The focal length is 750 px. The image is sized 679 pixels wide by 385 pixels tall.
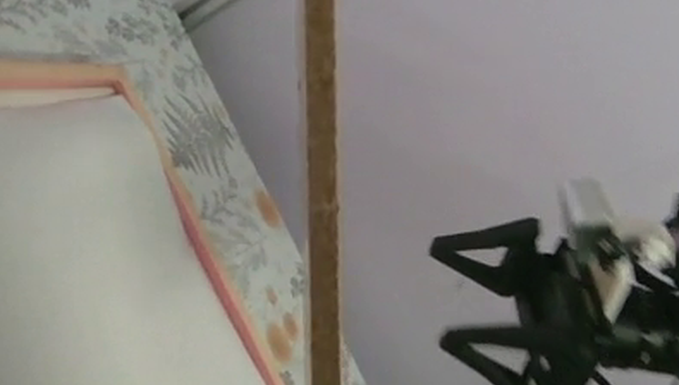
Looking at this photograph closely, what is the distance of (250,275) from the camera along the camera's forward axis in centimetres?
71.7

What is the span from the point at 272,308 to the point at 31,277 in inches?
12.04

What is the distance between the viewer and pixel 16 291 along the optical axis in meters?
0.442

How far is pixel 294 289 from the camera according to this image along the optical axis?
792 mm

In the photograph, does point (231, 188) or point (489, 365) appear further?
point (231, 188)

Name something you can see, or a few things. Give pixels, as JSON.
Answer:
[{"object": "board", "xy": [317, 110]}]

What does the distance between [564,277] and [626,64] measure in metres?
0.364

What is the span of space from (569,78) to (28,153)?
0.548m

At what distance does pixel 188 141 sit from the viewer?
2.405ft

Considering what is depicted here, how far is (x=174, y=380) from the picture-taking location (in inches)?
21.21

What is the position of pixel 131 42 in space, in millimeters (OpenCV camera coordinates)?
(-204, -147, 717)

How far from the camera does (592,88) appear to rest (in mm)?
788

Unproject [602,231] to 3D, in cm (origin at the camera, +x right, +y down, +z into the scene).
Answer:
(16.0, 2.3, 46.1)

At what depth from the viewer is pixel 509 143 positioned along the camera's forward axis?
32.15 inches

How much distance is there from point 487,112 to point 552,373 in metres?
0.403

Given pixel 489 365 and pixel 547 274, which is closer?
pixel 489 365

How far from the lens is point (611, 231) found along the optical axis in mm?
461

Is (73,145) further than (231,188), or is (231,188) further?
(231,188)
